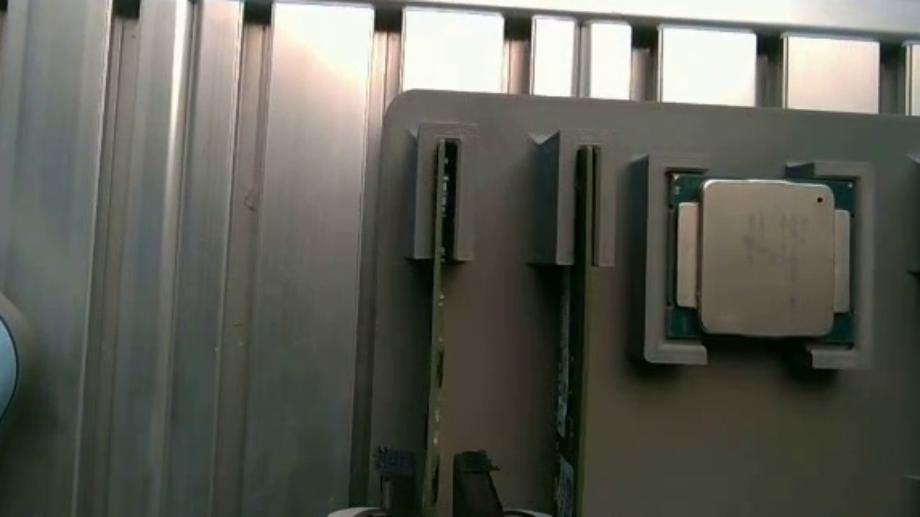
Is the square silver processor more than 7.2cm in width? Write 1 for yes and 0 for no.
0
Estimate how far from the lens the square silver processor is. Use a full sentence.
Along the camera's viewing axis, the square silver processor is 17.1cm out.
